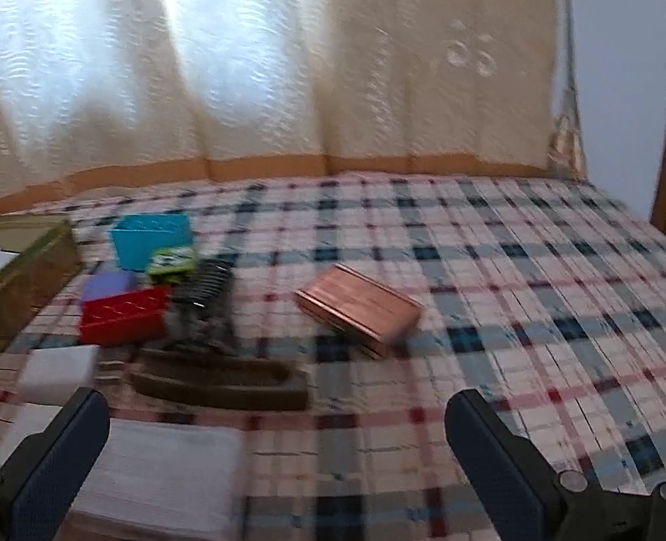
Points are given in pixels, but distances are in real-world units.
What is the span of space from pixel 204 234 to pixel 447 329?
242 mm

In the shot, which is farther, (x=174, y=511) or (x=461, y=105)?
(x=461, y=105)

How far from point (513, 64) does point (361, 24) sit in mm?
190

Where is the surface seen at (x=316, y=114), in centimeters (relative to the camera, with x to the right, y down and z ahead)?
(-1.6, -18.2, 45.3)

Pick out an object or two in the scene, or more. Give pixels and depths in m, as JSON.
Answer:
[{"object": "pink box", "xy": [359, 312], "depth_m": 0.241}, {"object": "soft plaid cloth", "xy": [570, 348], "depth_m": 0.230}]

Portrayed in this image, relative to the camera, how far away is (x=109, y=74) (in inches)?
15.85

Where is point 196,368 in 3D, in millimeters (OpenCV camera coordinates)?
(-72, 53, 204)

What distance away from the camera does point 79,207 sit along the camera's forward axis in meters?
0.46

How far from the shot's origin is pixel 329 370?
0.734ft

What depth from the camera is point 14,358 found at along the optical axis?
0.714ft

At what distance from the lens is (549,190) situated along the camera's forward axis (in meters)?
0.46

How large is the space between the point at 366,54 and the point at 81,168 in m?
0.41

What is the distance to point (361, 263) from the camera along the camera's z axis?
32.1cm

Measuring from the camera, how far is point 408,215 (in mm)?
400

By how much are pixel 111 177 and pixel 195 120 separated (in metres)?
0.15

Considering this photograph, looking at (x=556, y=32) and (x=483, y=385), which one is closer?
(x=483, y=385)

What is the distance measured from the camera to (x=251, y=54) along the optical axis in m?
0.40
